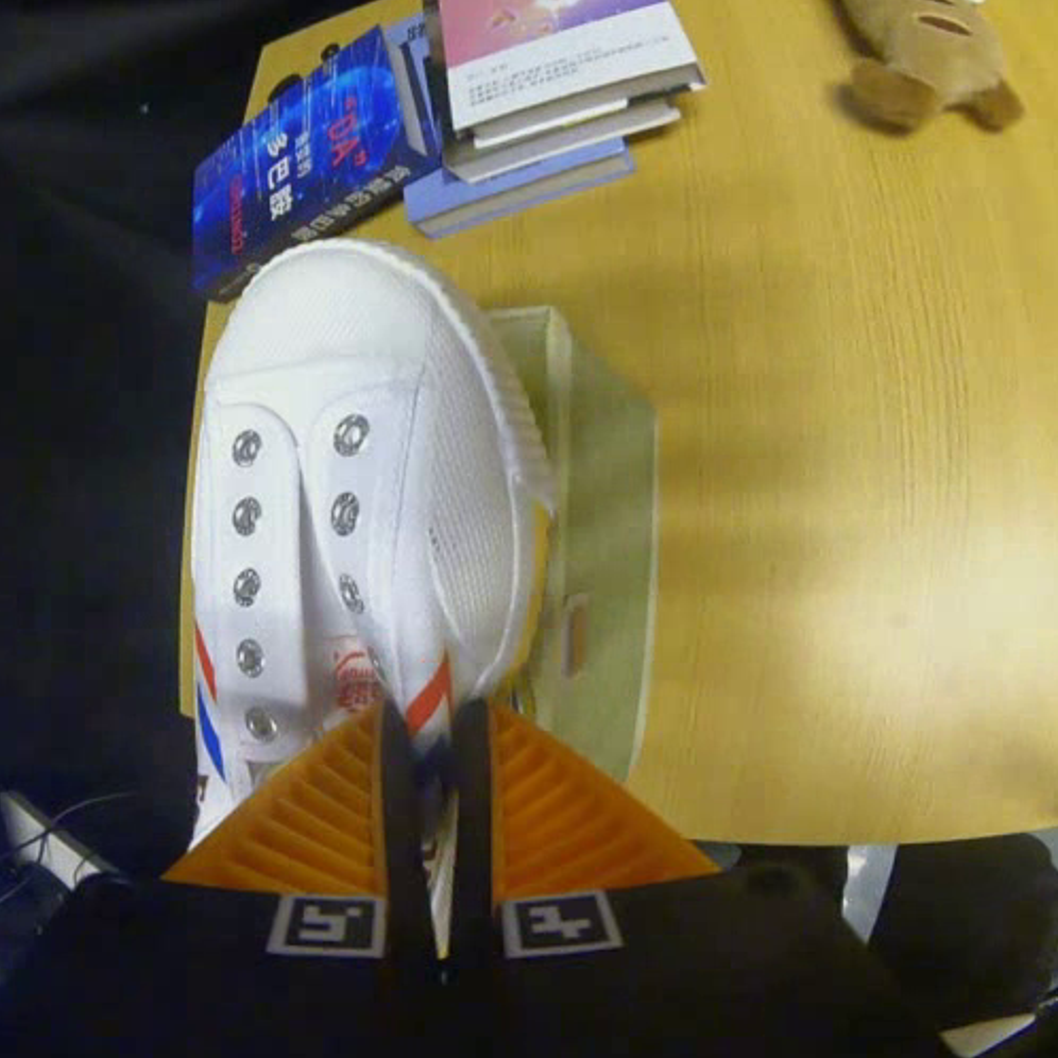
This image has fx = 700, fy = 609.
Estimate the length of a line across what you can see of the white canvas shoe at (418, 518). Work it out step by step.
Actual size ≈ 8.1 cm
Edge pixels: (194, 518), (547, 518)
Size in the image = 547 - 194 = 353 px
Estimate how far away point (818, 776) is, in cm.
32.3
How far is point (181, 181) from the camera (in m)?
1.018
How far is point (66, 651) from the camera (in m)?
0.840
